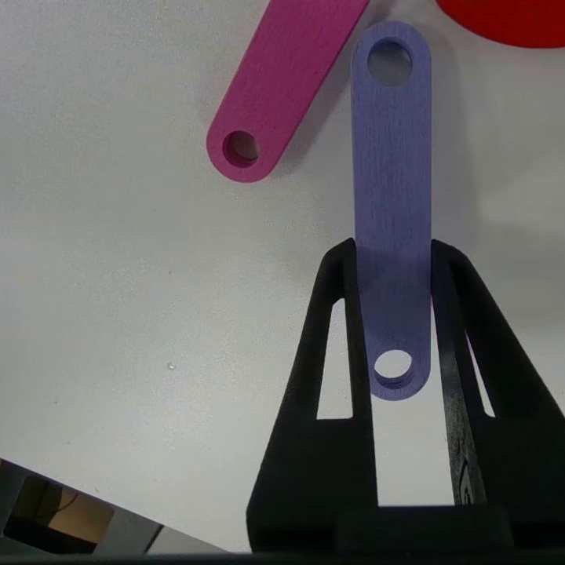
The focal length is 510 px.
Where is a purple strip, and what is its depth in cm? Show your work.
Pixel: (392, 118)
Endpoints: (355, 211), (431, 211)
Span in the image = 431 − 355 = 76 px
True span ≈ 1.7 cm
Depth = focal length × true span / span in the image = 510 × 1.7 / 76 = 11.4 cm
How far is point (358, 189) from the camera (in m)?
0.112
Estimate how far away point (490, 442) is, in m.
0.076
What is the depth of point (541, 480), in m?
0.069
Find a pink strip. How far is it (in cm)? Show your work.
Pixel: (305, 26)
Endpoints: (243, 58), (313, 97)
Span in the image = √((313 − 243)² + (97 − 58)²) = 80 px
True span ≈ 1.8 cm
Depth = focal length × true span / span in the image = 510 × 1.8 / 80 = 11.5 cm
